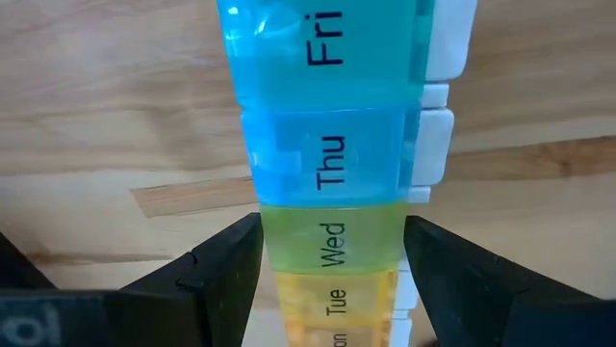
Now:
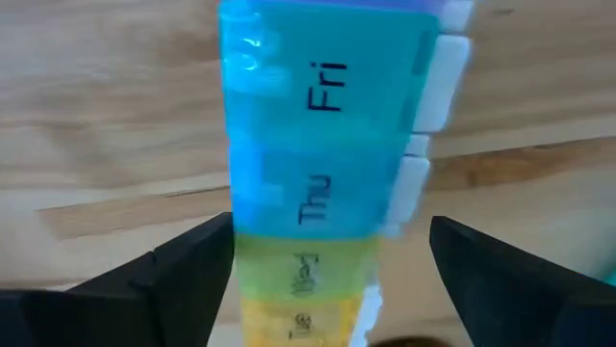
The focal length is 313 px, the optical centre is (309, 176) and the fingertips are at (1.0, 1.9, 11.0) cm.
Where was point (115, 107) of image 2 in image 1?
[206, 90]
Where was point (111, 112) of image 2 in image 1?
[203, 95]
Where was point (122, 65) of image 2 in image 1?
[206, 50]
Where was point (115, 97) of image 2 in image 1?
[205, 80]
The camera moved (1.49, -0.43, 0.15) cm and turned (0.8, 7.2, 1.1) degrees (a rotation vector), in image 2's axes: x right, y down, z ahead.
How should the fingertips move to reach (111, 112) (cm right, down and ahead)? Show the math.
Same point in image 1: (203, 95)
Lens distortion: small
Corrected for the turn = (203, 95) rotated by (-0.8, -7.2, -1.1) degrees = (156, 98)
Parallax in x = 156 − 111 = 45 px
Pixels from centre = 156 − 309 = -153 px
Depth = (focal length × move right − pixels from centre × move ahead) ÷ parallax = (313 × 1.49 − (-153) × 0.15) ÷ 45 = (466.37 − (-22.95)) ÷ 45 = 489.32 ÷ 45 = 10.9 cm
Right of the camera = (x − centre x) × depth ÷ focal length = (111 − 309) × 10.9 ÷ 313 = -6.9 cm
Down from the camera = (y − centre y) × depth ÷ focal length = (112 − 176) × 10.9 ÷ 313 = -2.2 cm
Offset = (right, down, depth) − fingertips = (-6.9, -2.2, 10.9) − (1.0, 1.9, 11.0) = (-7.9, -4.1, -0.1) cm
Would the fingertips close on that exact spot? no
